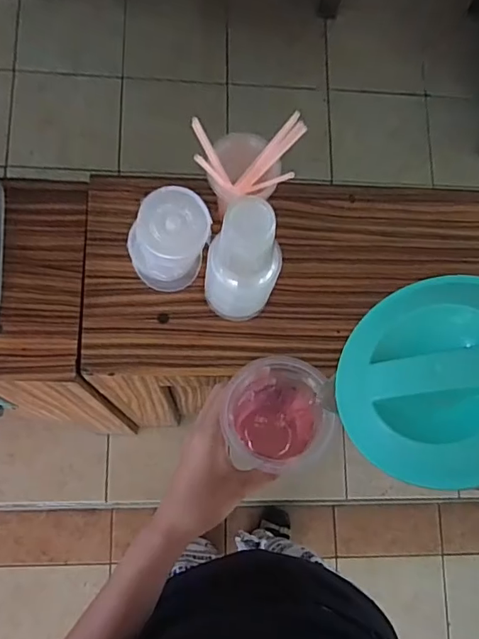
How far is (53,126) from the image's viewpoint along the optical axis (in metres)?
1.497

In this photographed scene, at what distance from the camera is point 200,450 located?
1.183 ft

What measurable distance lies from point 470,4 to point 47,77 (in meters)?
1.255

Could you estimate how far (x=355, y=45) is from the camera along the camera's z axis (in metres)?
1.618

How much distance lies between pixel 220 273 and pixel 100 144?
100.3 cm

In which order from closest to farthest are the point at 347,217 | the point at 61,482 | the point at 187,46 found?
1. the point at 347,217
2. the point at 61,482
3. the point at 187,46

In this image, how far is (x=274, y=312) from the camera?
72.4 centimetres

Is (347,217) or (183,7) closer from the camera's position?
(347,217)

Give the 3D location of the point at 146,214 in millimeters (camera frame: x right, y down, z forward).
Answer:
(-119, -124, 691)

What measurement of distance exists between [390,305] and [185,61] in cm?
149.2

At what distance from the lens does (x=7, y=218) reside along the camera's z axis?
70.5 cm

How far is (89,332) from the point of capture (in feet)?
2.287

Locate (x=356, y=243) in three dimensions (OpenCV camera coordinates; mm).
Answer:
(178, -99, 775)

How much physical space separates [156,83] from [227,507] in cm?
145.9

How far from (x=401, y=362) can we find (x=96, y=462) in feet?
3.453

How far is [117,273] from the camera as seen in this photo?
73.6 centimetres

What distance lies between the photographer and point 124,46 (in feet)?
5.266

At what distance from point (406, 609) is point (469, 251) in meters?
0.892

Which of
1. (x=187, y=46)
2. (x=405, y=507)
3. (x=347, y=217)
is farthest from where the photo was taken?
(x=187, y=46)

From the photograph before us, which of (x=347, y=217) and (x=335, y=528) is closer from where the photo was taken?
(x=347, y=217)

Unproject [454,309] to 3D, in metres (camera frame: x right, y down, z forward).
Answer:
(0.118, -0.001, 0.275)

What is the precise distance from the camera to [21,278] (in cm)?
69.2
